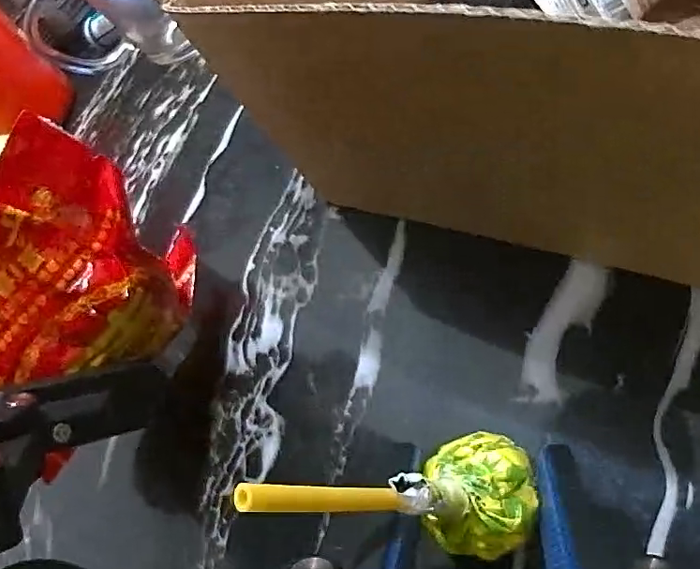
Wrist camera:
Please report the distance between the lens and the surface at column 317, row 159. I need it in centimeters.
Around 15.9 cm.

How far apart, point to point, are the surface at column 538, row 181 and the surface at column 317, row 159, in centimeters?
Around 6.8 cm.

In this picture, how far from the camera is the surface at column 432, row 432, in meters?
Around 0.139 m.

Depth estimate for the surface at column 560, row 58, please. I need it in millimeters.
Around 73 mm.

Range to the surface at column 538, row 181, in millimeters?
Around 112 mm.

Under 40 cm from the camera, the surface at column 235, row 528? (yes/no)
Yes.

